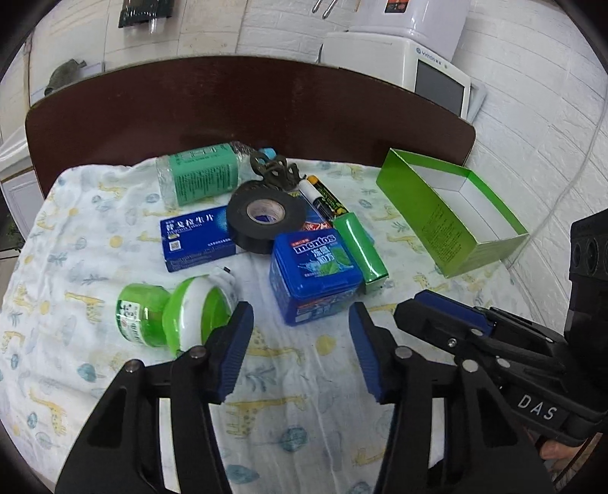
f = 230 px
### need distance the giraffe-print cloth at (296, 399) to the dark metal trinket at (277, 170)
0.233 m

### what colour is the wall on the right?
white

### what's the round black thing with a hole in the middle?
a roll of tape

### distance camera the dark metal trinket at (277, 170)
0.260 m

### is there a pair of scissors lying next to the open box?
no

